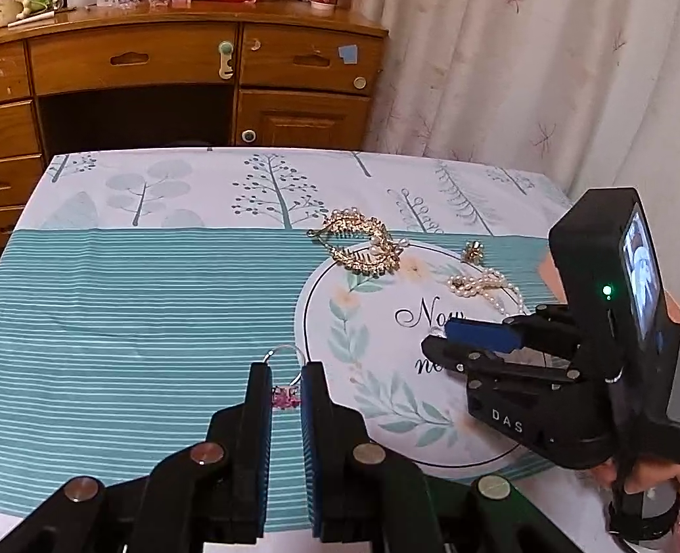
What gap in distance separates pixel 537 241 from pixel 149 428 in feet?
1.349

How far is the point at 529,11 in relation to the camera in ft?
1.742

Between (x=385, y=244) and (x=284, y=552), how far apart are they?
0.247 meters

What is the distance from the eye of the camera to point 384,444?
0.726ft

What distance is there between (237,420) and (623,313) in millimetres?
144

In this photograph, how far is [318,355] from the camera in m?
0.255

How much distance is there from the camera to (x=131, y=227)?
0.979ft

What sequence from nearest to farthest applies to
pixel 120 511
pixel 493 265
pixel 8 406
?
pixel 120 511 < pixel 8 406 < pixel 493 265

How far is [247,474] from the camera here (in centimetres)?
7.5

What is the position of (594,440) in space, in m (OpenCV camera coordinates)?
(0.114, 0.070, 0.140)

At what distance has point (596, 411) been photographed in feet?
0.493

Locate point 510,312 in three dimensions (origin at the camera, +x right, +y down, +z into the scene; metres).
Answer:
(0.146, 0.030, 0.323)

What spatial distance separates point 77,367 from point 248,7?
0.927m

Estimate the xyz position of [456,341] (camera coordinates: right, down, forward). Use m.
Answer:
(0.076, 0.042, 0.253)

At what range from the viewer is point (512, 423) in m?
0.173

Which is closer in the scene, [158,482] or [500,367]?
[158,482]

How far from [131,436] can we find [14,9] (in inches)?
42.47

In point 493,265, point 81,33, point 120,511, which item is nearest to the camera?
point 120,511

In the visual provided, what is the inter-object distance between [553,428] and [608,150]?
49.8 centimetres

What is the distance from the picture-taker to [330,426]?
0.298 ft

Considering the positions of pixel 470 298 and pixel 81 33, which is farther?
pixel 81 33

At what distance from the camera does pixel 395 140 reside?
0.918 meters

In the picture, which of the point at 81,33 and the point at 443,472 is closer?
the point at 443,472
